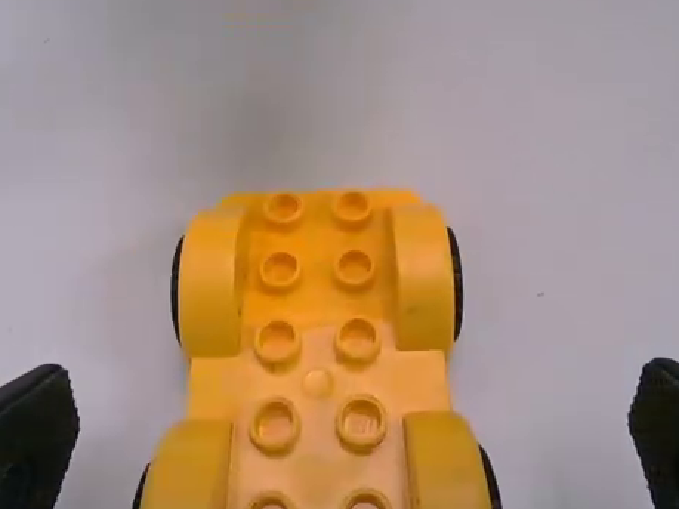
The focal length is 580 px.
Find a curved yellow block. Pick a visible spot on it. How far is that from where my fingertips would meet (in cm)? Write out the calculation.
Where the fingertips would meet: at (355, 394), depth ≈ 9.5 cm
Curved yellow block: at (450, 503), depth ≈ 9.1 cm
Forward = object depth - fingertip depth = 9.1 - 9.5 = -0.4 cm
Right of the fingertips ≈ 1.5 cm
Down from the fingertips ≈ 1.6 cm
Straight-line distance = √(forward² + right² + down²) = √((-0.4)² + 1.5² + 1.6²) = 2.2 cm
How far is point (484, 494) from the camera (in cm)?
9.3
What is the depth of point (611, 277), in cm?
15.3
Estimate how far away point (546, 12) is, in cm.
22.4
